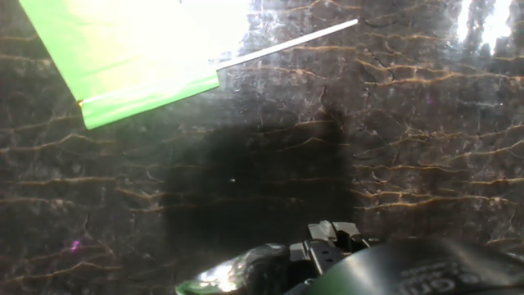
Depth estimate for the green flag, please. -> 380 mm
